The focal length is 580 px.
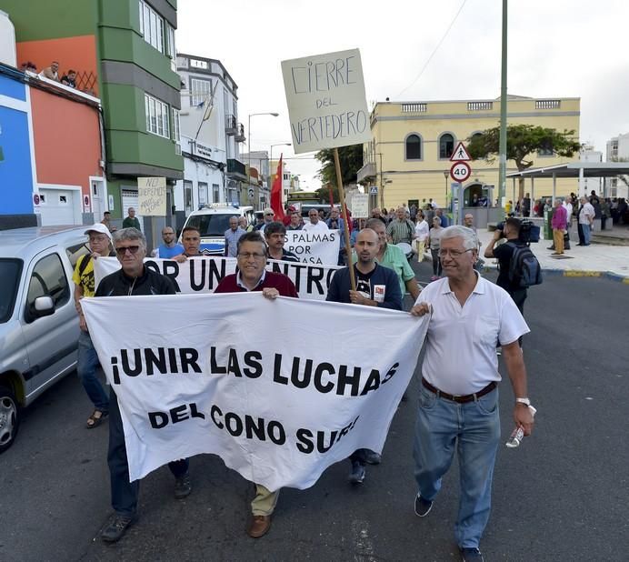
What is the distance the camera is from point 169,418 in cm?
383

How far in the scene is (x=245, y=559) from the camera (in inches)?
131

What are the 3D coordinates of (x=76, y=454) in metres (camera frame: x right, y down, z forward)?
(-1.98, 1.44, 4.86)

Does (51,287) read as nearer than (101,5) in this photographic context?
Yes

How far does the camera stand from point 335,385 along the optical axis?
3.59 meters

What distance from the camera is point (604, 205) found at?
29.3m

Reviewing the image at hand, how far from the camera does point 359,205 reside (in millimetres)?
17891

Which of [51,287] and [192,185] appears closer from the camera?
[51,287]

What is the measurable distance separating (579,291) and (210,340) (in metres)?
11.3

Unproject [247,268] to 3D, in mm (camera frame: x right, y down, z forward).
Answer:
(-452, -83, 3945)

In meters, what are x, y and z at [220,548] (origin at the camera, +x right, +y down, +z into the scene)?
(-0.56, 1.59, 3.45)

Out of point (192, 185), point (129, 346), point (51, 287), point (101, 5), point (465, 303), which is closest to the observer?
point (465, 303)

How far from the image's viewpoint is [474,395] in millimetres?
3201

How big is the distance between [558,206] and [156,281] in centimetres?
1801

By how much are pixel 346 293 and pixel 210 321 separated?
123 cm

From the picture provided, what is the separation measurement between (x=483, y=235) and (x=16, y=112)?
21448mm

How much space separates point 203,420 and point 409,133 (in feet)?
169

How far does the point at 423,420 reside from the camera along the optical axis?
11.1 feet

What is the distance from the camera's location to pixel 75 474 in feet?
14.8

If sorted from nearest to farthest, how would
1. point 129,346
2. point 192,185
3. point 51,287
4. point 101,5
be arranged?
point 129,346
point 51,287
point 101,5
point 192,185

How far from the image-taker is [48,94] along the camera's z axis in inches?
685

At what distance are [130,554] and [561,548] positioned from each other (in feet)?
8.24

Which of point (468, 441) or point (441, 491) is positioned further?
point (441, 491)
